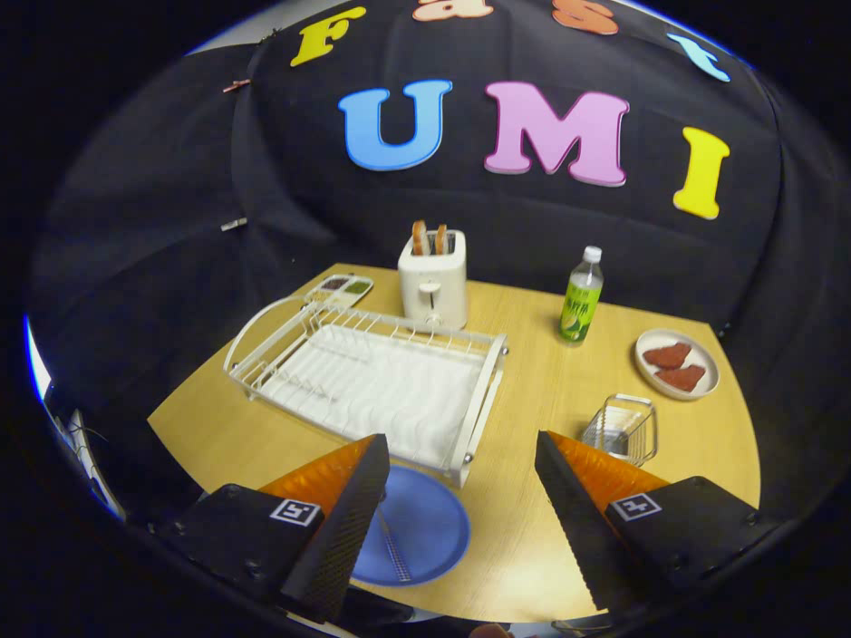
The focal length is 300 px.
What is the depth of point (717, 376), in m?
0.414
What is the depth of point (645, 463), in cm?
32.2
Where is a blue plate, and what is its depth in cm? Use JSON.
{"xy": [426, 517], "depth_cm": 27.2}
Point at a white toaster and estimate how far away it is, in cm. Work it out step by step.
Position in the image: (434, 299)
Edge pixels: (401, 280), (465, 279)
Size in pixels = √((465 − 401)² + (280 − 279)²) = 64 px
Real size ≈ 11.3 cm
Distance from the camera = focal length × real size / size in pixels = 300 × 11.3 / 64 = 53.0 cm
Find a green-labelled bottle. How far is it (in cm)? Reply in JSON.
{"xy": [584, 292], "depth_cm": 47.9}
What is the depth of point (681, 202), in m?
0.553
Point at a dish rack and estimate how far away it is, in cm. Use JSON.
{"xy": [366, 372], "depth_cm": 47.5}
